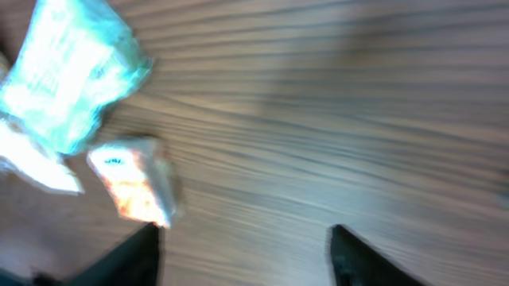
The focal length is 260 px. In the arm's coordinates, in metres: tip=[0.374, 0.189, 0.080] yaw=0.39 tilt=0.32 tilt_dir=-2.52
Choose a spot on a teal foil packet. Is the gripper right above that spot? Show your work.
Teal foil packet: at (82, 67)
Going straight down, the gripper lands at: (293, 135)
Gap right in the picture ≈ -0.138 m
Gap up in the picture ≈ 0.038 m
Picture right, in the arm's axes = (cos(yaw), sin(yaw)) = (cos(0.39), sin(0.39)) = (0.925, 0.380)
Picture up, in the arm's axes = (-sin(yaw), cos(yaw)) = (-0.380, 0.925)
Move = gap right × picture right + gap up × picture up = -0.138 × (0.925, 0.380) + 0.038 × (-0.380, 0.925) = (-0.142, -0.017) m
Target = tip + move = (0.374, 0.189) + (-0.142, -0.017) = (0.232, 0.172) m
Distance to move = √((-0.142)² + (-0.017)²) = 0.143 m
Lined up (within 0.02 m)? 0.143 ≥ 0.02, so no
